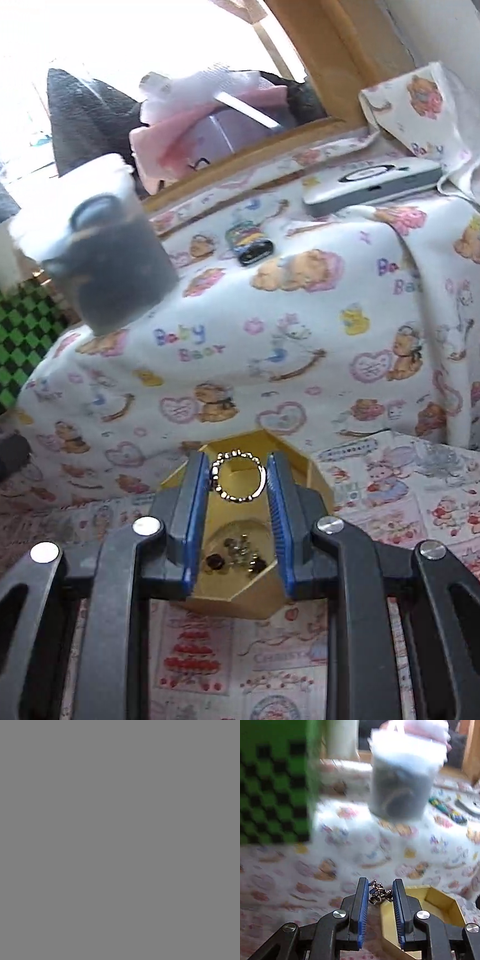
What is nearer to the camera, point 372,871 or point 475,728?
point 372,871

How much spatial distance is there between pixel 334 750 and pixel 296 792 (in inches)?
3.00

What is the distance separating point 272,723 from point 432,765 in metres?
0.160

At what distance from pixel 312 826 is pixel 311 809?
0.054 feet

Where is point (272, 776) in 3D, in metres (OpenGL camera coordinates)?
(-0.068, 0.048, -0.107)

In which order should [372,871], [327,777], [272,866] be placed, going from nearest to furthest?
[272,866], [372,871], [327,777]

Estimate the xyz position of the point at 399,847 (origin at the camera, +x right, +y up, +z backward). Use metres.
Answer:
(0.047, -0.010, -0.196)

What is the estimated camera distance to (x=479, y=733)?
9.86 inches

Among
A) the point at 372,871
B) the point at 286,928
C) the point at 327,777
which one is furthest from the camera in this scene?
the point at 327,777

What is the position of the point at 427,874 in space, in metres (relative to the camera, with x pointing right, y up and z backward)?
(0.106, -0.055, -0.240)

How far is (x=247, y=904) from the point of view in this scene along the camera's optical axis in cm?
21.8

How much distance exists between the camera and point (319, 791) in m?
0.225

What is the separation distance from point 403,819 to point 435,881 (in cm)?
13.3

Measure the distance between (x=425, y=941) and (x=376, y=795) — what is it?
0.546 feet

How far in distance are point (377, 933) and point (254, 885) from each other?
7.67 inches

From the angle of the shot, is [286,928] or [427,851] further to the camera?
[427,851]

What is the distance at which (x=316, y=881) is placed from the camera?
0.687 feet

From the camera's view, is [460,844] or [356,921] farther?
[460,844]

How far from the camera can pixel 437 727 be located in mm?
279

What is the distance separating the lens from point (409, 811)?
19.3 centimetres

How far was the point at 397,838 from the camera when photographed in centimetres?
18.6

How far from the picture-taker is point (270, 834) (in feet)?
0.452

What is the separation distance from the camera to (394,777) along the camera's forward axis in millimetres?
166
